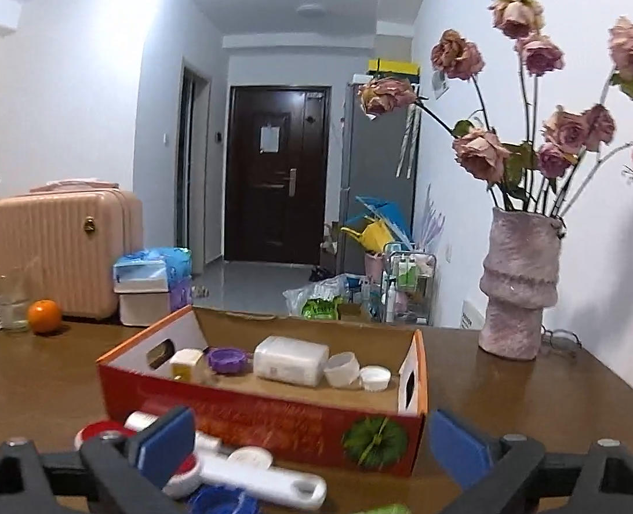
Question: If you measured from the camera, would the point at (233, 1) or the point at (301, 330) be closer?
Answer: The point at (301, 330).

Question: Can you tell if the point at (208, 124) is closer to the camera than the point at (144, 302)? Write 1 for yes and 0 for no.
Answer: 0

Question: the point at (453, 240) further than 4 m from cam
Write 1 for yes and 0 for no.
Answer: 0

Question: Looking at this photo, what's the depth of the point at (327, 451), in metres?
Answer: 0.36 m.

